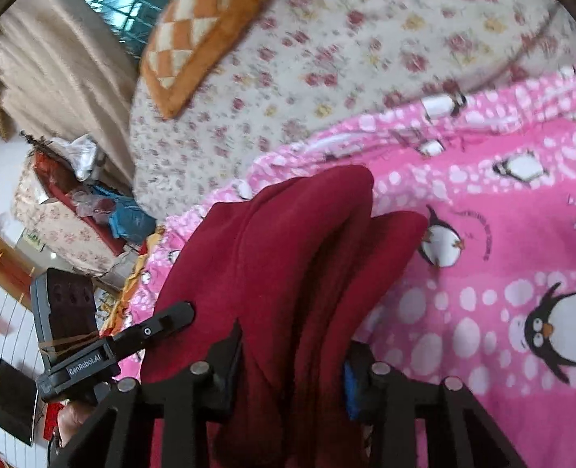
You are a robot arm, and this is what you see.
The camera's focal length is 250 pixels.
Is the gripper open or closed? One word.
Closed

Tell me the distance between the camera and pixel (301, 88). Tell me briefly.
It's 31.7 cm away.

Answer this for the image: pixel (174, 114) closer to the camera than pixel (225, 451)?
no

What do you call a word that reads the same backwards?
A word that reads the same backwards is called a palindrome.

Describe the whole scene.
A black gripper holds a bunched-up dark red cloth above a pink fabric printed with pale spots and cartoon penguin-like figures. Behind it is a pale fabric with a small floral pattern. More fabric and assorted items are visible at the left, where the view is tilted and curved by the wide lens.

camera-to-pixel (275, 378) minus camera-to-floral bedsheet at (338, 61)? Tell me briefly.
Roughly -18.9 cm.

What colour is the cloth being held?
The cloth being held is dark red.

